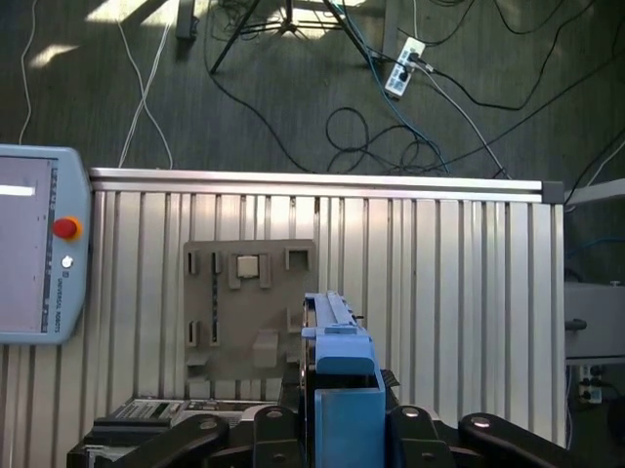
| farther from lens, the disk at x=338, y=356 or the grey fixture plate at x=249, y=297 | The grey fixture plate. |
| lens-to-teach pendant at x=33, y=253 distance | 573 mm. |
| point x=257, y=449 depth value | 93 mm. |
| point x=519, y=160-point x=196, y=435 closer to camera | Point x=196, y=435. |
| point x=45, y=407 z distance from camera | 593 mm. |
